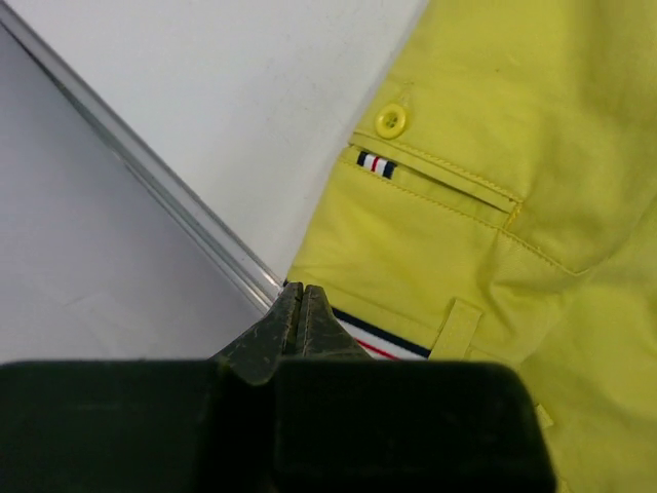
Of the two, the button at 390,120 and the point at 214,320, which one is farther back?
The point at 214,320, it's more distant.

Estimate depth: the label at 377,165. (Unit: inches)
About 7.4 inches from the camera.

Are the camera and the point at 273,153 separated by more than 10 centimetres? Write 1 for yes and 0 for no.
1

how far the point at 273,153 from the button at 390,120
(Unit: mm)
Close to 85 millimetres.

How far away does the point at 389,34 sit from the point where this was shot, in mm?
202 millimetres from the camera.

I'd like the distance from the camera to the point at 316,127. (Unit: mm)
Approximately 228 millimetres.

